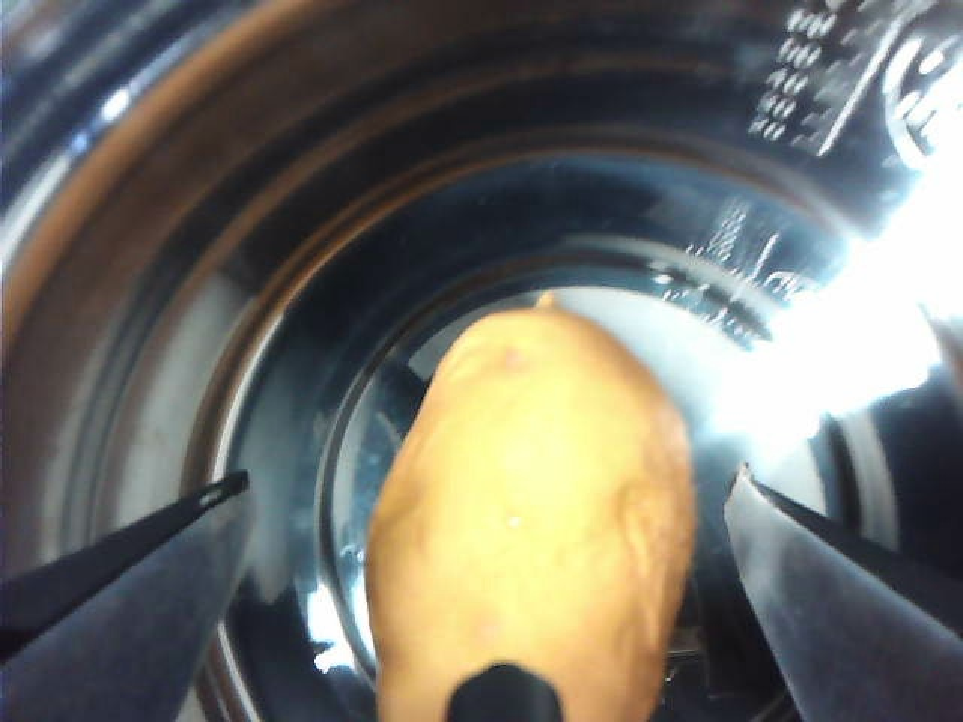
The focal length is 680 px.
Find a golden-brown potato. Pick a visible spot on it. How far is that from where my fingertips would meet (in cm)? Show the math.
Where the fingertips would meet: at (493, 489), depth ≈ 13.4 cm
Golden-brown potato: at (528, 453), depth ≈ 11.1 cm
Ahead = object depth - fingertip depth = 11.1 - 13.4 = -2.3 cm
Right of the fingertips ≈ 0.6 cm
Down from the fingertips ≈ -1.0 cm
Distance = √(ahead² + right² + down²) = √((-2.3)² + 0.6² + (-1.0)²) = 2.6 cm
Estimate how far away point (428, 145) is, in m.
0.16
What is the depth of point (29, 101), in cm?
11.5
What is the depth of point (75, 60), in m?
0.11
